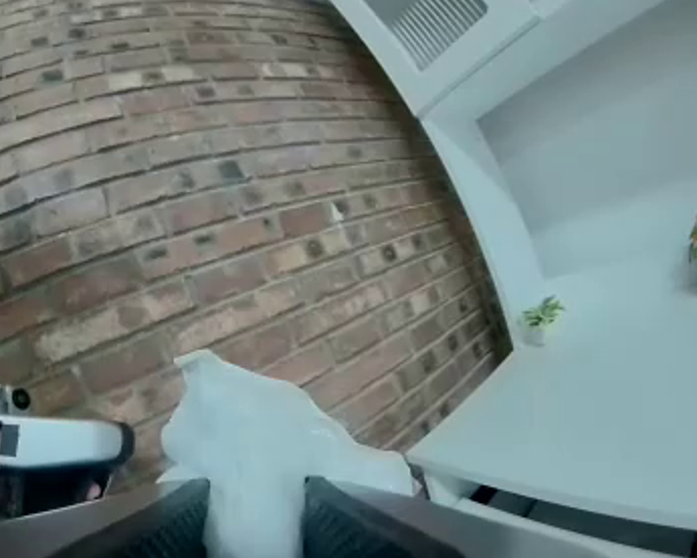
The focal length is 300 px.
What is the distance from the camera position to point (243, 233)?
0.472 metres

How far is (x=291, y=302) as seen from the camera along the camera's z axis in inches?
19.28

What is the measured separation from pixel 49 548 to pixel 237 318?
0.415 metres

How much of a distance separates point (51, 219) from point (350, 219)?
1.691 feet

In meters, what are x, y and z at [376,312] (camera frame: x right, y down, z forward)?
(0.055, 0.062, 0.594)

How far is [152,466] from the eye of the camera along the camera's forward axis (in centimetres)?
29.7

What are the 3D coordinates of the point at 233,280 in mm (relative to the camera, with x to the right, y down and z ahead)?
(-172, -1, 441)

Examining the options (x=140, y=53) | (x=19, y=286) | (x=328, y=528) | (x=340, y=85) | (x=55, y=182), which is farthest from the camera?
(x=340, y=85)

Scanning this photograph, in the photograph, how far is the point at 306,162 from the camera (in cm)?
59.1

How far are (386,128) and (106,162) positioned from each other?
0.652m

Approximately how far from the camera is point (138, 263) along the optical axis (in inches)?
14.19

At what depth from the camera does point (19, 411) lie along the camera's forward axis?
0.418ft

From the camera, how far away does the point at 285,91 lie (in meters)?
0.620

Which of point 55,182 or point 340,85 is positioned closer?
point 55,182

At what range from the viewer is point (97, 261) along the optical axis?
32.6 centimetres

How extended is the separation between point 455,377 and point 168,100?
0.814 metres

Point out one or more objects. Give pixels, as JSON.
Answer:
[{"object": "crumpled white plastic wad", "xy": [239, 457]}]

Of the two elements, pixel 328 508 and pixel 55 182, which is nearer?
pixel 328 508
